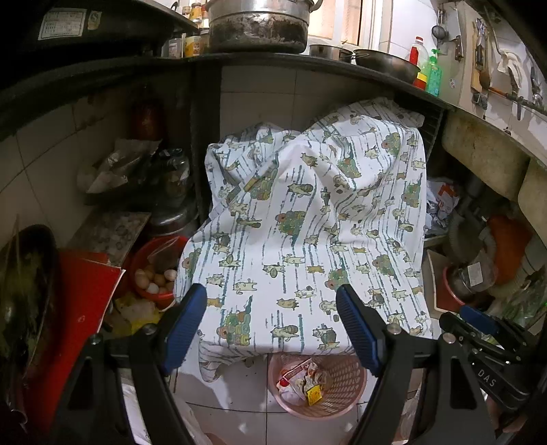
> What is the true 3D distance from the spot at pixel x=414, y=99 to the spot at pixel x=285, y=397? Reply in plain English.
roughly 1.096 metres
> What is the true 3D distance from the spot at pixel x=375, y=200 to the spot at pixel x=279, y=378? Reply in plain English.
roughly 0.601 metres
> What is the true 3D distance from the spot at pixel x=162, y=232 to the spot at pixel x=223, y=387? Reply in plain English.
roughly 0.549 metres
> Let me know the depth of the spot at pixel x=279, y=378. Reply in plain English.
I'd estimate 0.537 metres.
> Quick one: depth of the spot at pixel x=375, y=200? Reply in plain English.
About 0.515 metres.
> In terms of depth, which comes first from the camera: the spot at pixel x=414, y=99 or the spot at pixel x=336, y=339? Reply in plain English.
The spot at pixel x=336, y=339 is nearer the lens.
> Estimate how far from the lens the spot at pixel x=285, y=397 is. Reply in plain English.
Around 0.486 metres.
